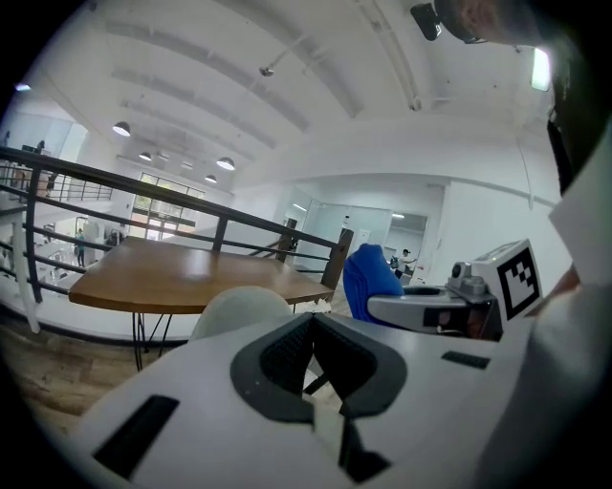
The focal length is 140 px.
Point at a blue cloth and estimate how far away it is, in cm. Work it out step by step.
Position in the image: (368, 275)
Edges: (347, 298), (393, 273)
Size in pixels = sqrt((393 - 347)^2 + (298 - 273)^2) = 52 px
Physical size ≈ 6.0 cm
Depth = focal length * physical size / size in pixels = 140 * 6.0 / 52 = 16.2 cm
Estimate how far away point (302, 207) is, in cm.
458.0
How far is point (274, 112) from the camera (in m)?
2.61
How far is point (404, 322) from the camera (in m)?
0.12
